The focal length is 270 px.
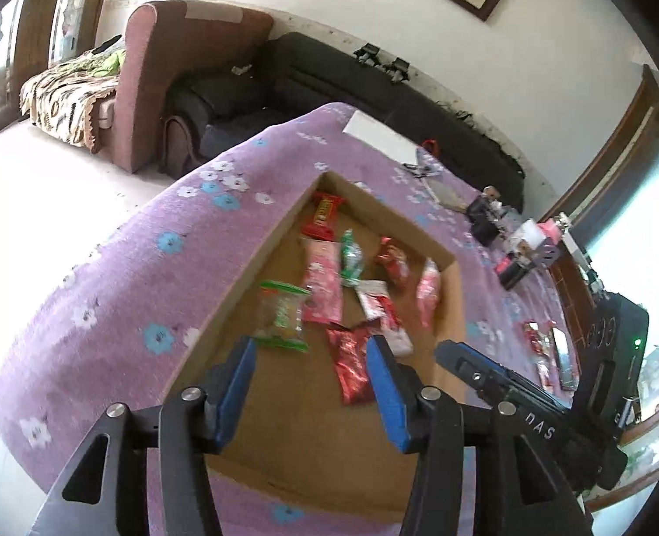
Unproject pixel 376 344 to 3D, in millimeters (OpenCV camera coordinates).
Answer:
(20, 32, 109)

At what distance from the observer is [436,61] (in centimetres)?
120.0

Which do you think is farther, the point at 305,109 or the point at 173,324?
the point at 305,109

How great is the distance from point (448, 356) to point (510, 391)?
0.059 m

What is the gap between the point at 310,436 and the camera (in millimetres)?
157

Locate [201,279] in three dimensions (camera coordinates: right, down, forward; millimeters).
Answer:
(-95, 8, 185)

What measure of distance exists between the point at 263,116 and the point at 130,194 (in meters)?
0.766

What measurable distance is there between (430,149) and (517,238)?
77.6 centimetres

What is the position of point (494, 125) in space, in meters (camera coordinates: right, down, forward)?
(1.104, -0.930, 1.347)

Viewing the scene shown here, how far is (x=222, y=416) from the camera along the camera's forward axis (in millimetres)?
66

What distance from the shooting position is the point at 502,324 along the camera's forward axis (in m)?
0.366

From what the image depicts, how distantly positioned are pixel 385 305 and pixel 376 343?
13.8 cm

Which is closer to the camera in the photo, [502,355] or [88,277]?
[88,277]

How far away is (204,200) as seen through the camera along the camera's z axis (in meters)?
0.227

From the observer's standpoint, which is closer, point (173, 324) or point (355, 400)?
point (173, 324)

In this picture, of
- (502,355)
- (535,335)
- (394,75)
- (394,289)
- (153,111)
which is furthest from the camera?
(394,75)

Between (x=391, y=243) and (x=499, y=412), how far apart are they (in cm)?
25.3

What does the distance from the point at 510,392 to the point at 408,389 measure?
0.077 m

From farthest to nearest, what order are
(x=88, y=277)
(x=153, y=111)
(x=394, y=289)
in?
(x=153, y=111) → (x=394, y=289) → (x=88, y=277)

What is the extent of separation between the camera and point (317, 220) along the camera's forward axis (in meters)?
0.272

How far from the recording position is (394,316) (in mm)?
240

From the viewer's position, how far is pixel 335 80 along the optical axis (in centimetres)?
124.8

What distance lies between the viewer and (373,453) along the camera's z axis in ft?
0.549
